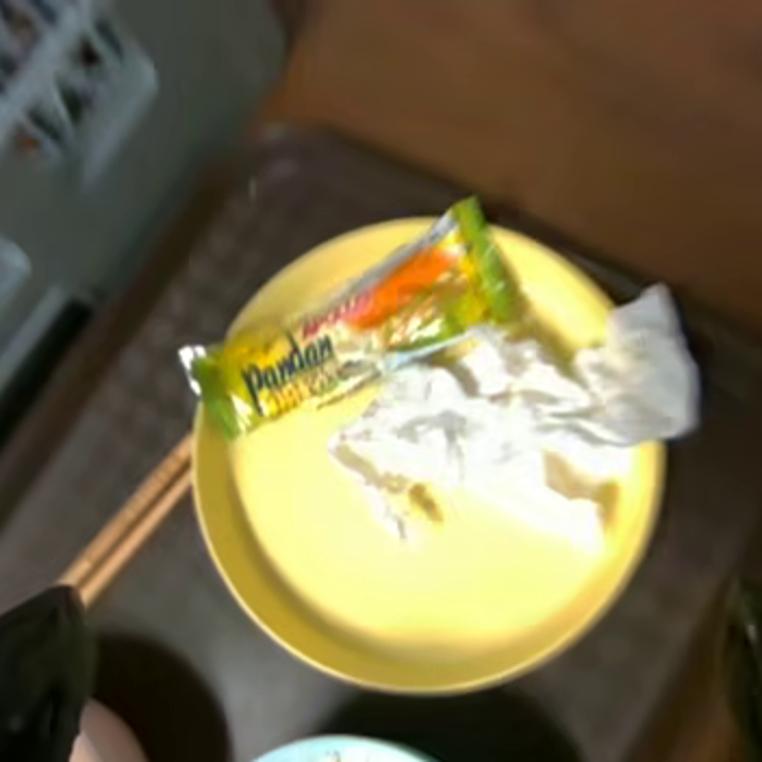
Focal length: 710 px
How far are you from the snack wrapper seen at <350, 326>? Measure from the fingertips. In mm, please. Just the number.
207
From the wrist camera view, how far is the yellow-green plate seen at <450, 587> from the fingertips, in mm? Just the number.
188
